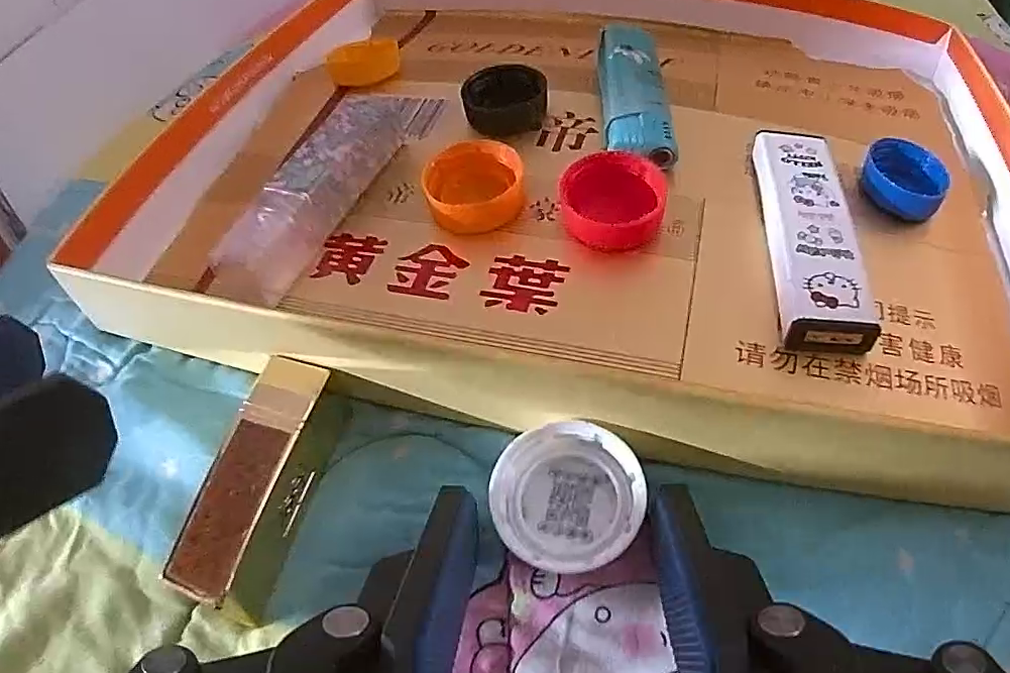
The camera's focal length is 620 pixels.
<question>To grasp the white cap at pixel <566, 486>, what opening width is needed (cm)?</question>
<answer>3.1</answer>
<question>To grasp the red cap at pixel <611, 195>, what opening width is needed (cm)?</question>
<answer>3.1</answer>
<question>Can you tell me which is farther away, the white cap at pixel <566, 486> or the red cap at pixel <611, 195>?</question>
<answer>red cap</answer>
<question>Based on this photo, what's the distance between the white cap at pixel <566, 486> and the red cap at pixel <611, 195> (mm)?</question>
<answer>94</answer>
